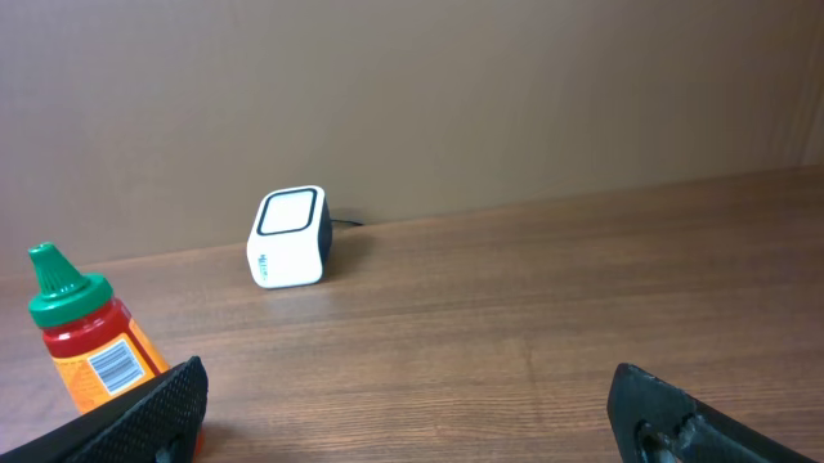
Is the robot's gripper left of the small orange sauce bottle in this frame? no
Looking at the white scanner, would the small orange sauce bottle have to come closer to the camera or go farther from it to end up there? farther
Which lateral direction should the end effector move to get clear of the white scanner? right
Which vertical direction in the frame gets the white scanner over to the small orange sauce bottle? down
